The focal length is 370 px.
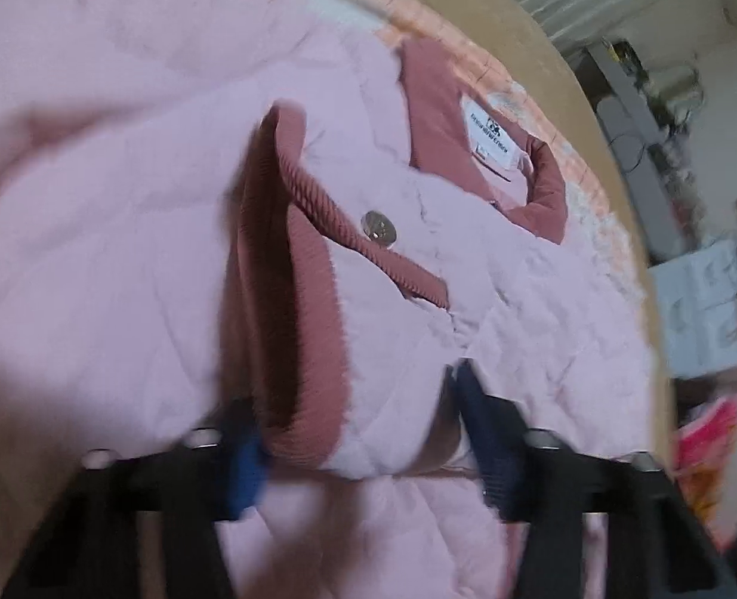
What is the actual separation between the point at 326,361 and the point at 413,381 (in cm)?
3.1

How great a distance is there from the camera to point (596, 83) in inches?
74.39

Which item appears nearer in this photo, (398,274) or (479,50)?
(398,274)

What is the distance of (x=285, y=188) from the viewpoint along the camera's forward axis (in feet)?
0.418

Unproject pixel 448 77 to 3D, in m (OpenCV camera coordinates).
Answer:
(0.071, -0.195, 0.277)

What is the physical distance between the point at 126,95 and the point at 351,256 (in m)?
0.118

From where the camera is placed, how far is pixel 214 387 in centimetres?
11.3

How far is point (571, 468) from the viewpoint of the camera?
65 mm

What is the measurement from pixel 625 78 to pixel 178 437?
264.7 cm

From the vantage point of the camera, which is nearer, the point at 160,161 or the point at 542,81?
the point at 160,161

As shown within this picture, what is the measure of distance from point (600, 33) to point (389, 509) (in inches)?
117.53

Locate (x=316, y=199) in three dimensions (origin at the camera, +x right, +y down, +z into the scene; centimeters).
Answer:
(-1.8, -3.5, 12.5)

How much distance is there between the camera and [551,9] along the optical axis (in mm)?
1678

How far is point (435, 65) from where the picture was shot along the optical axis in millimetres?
260

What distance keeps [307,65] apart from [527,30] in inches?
45.23

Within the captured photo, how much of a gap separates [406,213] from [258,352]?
0.305 feet

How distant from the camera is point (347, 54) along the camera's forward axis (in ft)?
0.700

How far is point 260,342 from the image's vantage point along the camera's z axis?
0.353 ft

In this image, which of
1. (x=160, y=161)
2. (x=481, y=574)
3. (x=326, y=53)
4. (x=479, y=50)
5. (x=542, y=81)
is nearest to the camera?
(x=160, y=161)

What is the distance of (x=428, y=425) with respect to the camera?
0.110 meters

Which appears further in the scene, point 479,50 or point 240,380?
point 479,50

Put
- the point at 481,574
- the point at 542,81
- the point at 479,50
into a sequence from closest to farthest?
the point at 481,574 → the point at 479,50 → the point at 542,81

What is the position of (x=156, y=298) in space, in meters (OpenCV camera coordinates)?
(-0.070, 0.000, 0.107)
